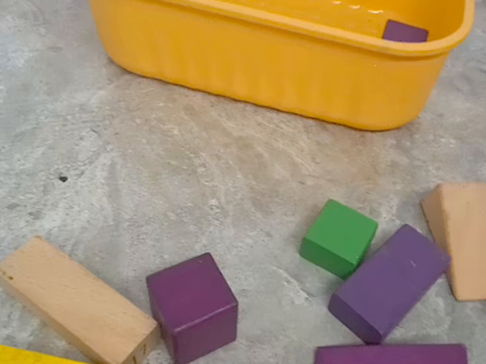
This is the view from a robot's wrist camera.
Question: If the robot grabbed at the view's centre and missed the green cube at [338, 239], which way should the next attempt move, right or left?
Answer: right

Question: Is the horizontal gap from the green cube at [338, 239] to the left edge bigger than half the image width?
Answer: yes

